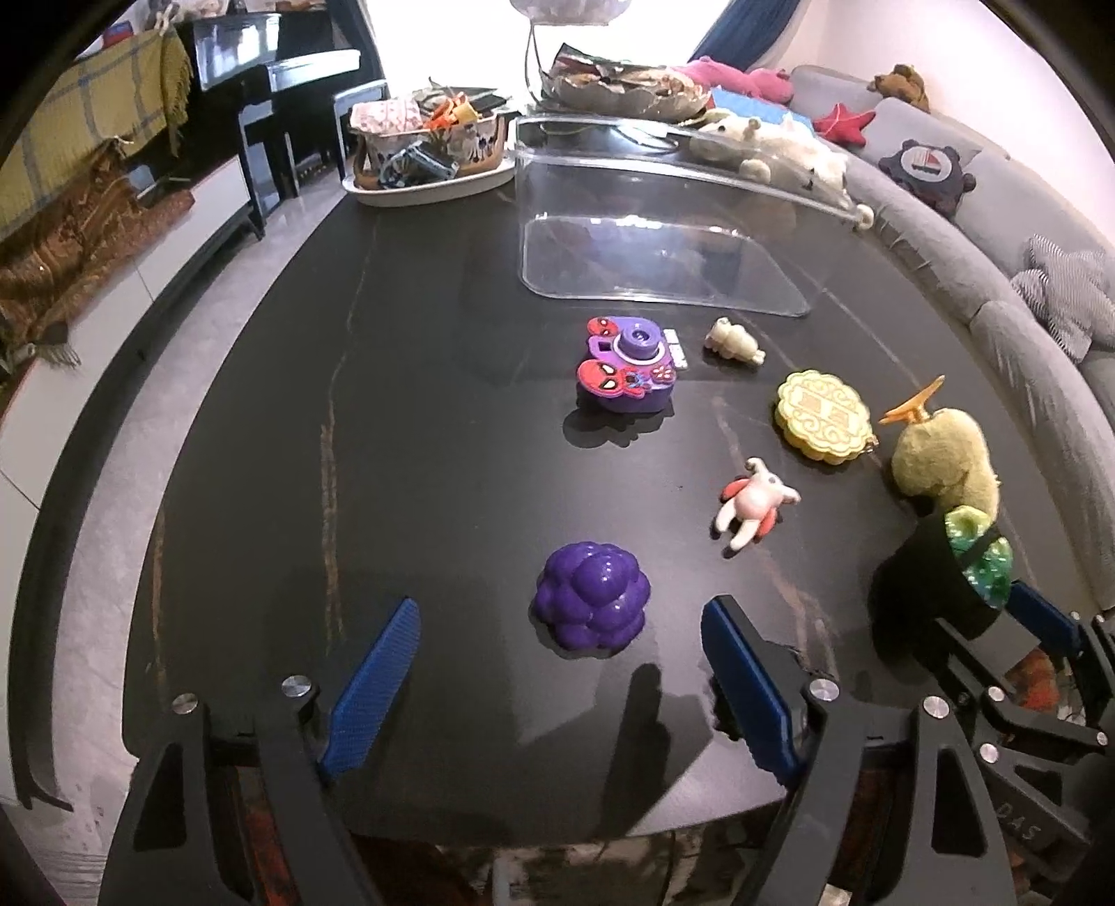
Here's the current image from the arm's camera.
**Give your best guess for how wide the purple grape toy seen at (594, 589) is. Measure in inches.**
Around 1.4 inches.

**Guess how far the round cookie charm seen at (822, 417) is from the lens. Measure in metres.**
Around 0.192 metres.

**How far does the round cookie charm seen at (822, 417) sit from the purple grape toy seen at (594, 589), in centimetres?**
Around 15.7 centimetres.

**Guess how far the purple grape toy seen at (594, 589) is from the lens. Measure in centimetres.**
Around 12.8 centimetres.

